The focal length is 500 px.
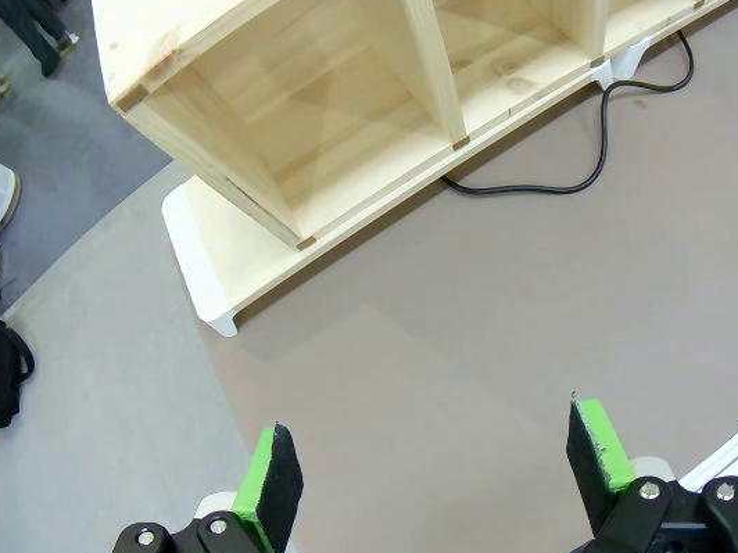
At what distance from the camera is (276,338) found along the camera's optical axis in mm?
569

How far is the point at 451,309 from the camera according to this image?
52.0 cm

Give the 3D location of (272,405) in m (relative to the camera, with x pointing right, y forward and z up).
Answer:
(-0.110, 0.550, -0.146)

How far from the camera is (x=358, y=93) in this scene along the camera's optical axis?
0.544 metres

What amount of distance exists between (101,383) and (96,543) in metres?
0.611

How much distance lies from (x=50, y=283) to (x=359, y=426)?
1898mm

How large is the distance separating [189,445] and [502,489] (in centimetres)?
126.1

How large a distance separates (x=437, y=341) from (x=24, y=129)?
2803mm

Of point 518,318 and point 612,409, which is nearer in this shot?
point 612,409

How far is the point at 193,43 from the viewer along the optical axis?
0.262 m

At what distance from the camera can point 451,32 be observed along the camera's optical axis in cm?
53.1

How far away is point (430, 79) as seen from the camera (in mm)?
403

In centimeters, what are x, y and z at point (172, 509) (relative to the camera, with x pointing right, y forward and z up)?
(-63.4, 141.1, -74.4)

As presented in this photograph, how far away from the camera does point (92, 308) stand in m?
1.726

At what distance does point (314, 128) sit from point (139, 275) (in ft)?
4.529

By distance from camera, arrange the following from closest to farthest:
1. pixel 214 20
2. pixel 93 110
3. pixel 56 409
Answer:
pixel 214 20 → pixel 56 409 → pixel 93 110

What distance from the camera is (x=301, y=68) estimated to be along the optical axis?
54.1cm

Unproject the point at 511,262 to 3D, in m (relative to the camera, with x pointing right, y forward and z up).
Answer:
(0.149, 0.514, 0.015)

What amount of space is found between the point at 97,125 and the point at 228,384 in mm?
1971

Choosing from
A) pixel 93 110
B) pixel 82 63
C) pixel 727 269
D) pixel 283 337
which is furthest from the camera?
pixel 82 63

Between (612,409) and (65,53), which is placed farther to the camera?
(65,53)

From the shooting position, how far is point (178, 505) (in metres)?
1.411

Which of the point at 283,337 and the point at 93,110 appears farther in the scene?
the point at 93,110
